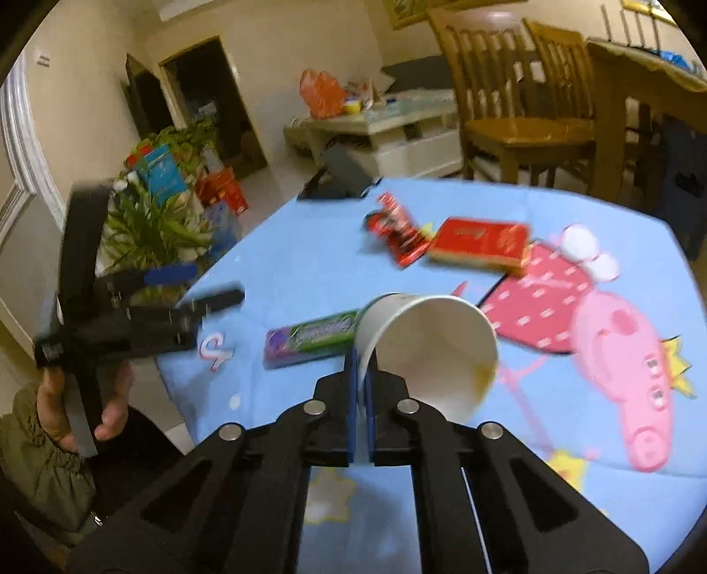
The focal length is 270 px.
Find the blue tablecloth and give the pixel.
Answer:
(575, 442)

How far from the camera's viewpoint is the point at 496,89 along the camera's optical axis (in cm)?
78.5

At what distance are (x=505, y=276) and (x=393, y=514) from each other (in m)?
0.197

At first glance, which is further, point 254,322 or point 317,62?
point 317,62

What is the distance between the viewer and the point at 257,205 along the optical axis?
6.611ft

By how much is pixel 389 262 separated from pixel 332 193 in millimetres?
212

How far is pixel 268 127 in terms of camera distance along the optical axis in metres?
2.774

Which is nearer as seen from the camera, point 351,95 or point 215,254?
point 215,254

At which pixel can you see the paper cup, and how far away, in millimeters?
(431, 349), 151 millimeters

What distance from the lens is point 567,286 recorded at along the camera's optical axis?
176 mm

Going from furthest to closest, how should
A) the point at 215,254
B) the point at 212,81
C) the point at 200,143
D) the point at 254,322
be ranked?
the point at 212,81 > the point at 200,143 > the point at 215,254 > the point at 254,322

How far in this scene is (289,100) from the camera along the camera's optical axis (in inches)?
105.39

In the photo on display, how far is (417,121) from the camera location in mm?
1233

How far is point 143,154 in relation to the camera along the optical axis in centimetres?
58.5

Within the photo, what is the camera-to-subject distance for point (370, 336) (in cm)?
11.0

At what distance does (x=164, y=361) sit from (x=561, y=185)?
1.672 meters

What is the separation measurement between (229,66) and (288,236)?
337.4 centimetres

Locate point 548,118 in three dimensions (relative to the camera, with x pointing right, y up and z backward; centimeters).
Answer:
(80.3, 69.9, -76.7)

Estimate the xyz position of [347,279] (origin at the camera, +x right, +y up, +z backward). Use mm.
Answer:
(-9, 4, -264)
